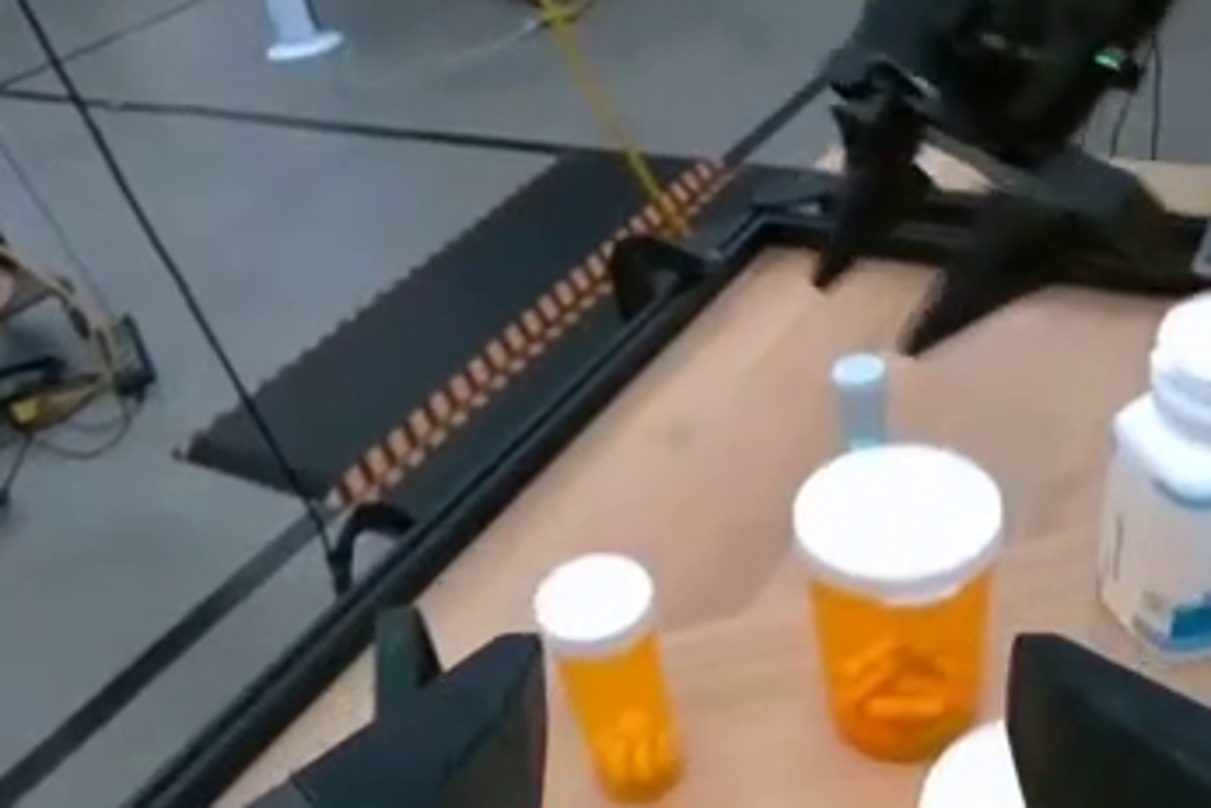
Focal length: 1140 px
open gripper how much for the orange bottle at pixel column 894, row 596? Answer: About 3.8 cm.
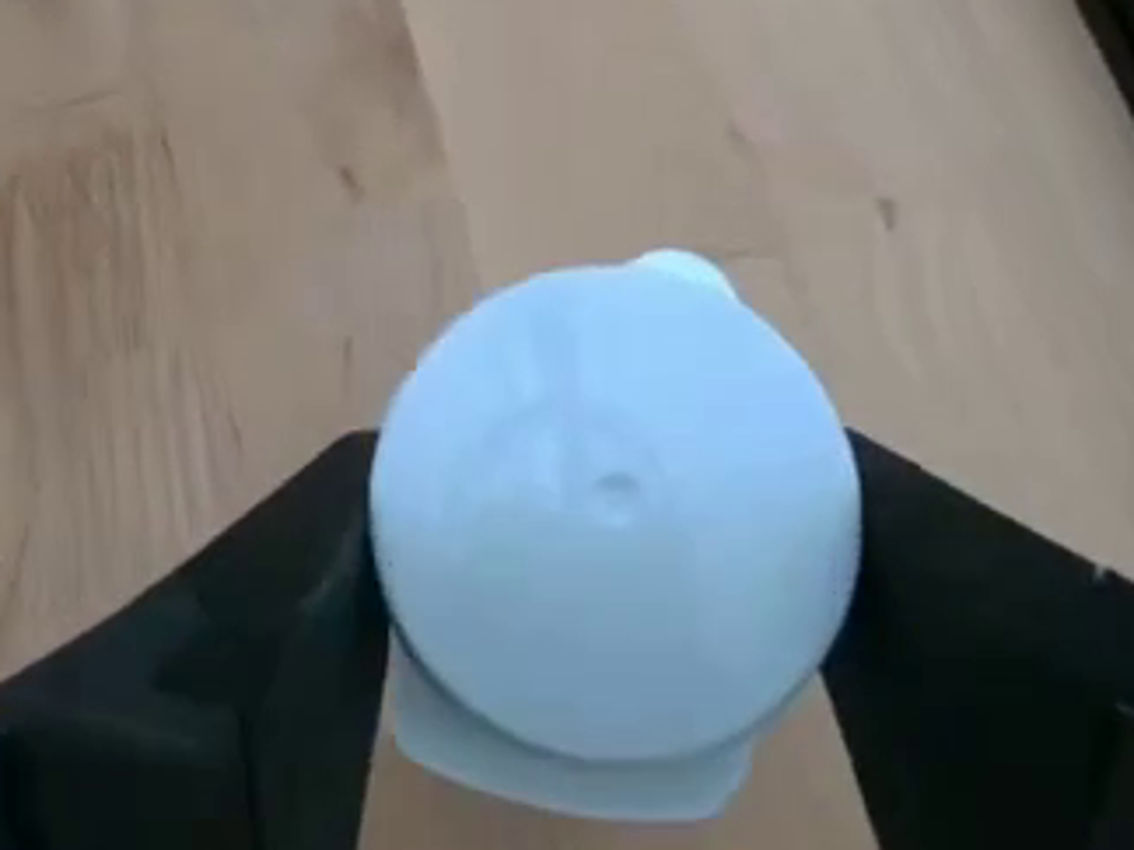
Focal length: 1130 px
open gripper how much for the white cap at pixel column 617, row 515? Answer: About 3.7 cm.
